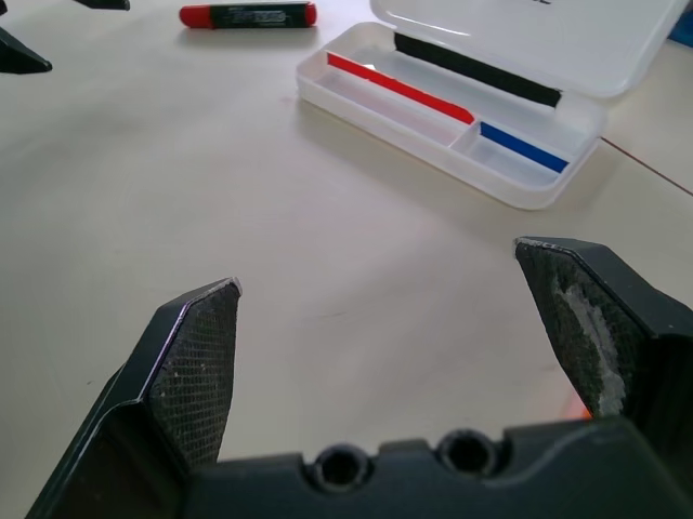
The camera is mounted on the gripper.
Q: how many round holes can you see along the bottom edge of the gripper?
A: there are two round holes.
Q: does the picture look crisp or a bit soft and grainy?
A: a bit soft and grainy
Q: Estimate how far from the lens pixel <605, 376> is. I need it in cm.
A: 7.0 centimeters
Q: Need the farther of pixel <161, 373> and pixel <357, 156> from the camera.
A: Pixel <357, 156>
Q: Of pixel <439, 294> and the case @ <455, 120>, which one is farther from the camera?
A: The case @ <455, 120>
Q: What distance is pixel <296, 438> from the camera at (cm)?
A: 18.1 centimeters
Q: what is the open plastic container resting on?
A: a pale tabletop
